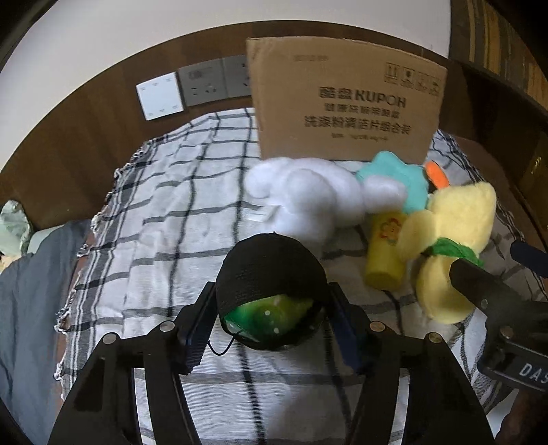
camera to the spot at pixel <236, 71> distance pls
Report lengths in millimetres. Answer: About 292 mm.
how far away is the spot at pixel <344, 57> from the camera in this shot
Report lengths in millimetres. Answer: Somewhere near 141 mm.
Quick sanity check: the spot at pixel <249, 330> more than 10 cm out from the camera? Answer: No
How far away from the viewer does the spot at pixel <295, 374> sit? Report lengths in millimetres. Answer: Approximately 112 mm.
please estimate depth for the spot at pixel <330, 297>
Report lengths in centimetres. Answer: Looks like 9.5 cm.
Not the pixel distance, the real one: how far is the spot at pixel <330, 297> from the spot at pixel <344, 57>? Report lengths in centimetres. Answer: roughly 20.8 cm
